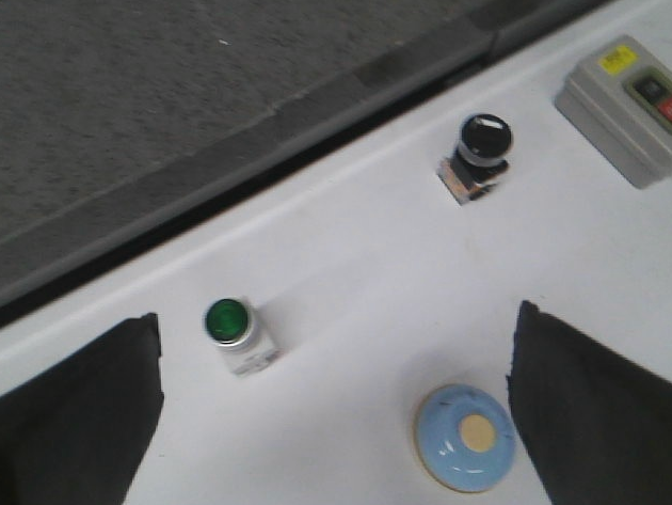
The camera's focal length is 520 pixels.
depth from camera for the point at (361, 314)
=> 35.9cm
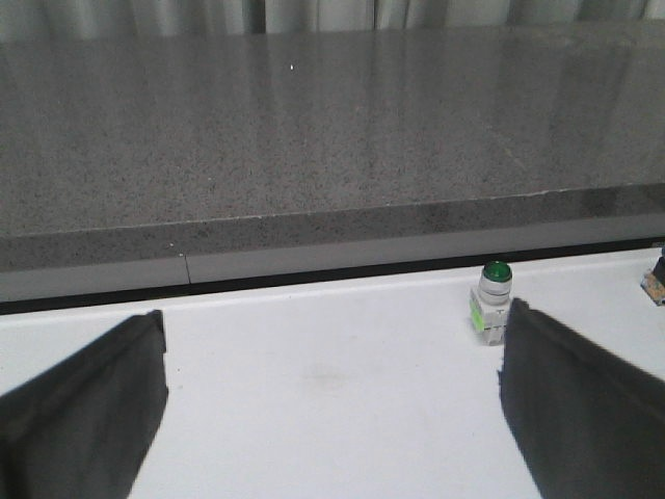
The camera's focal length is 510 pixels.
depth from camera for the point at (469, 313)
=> 52.0cm
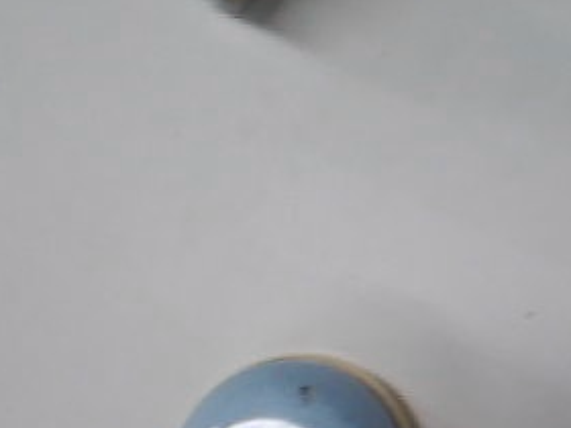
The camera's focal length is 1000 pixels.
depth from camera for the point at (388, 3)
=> 28.3cm
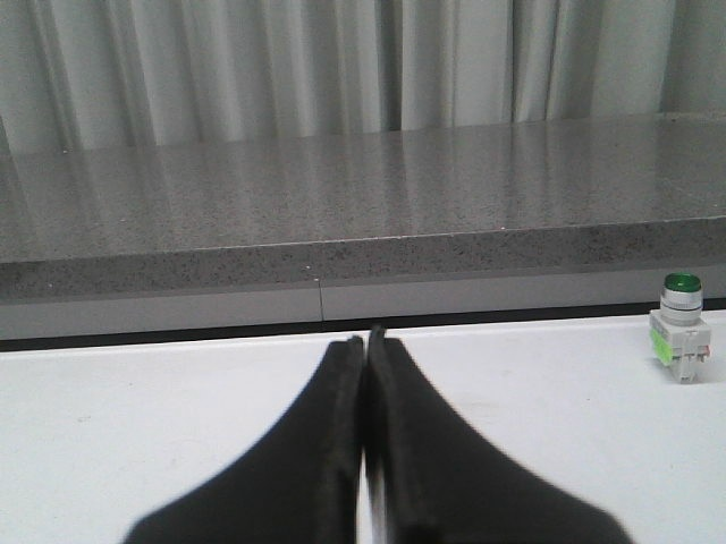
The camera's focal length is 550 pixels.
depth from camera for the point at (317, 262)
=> 51.7cm
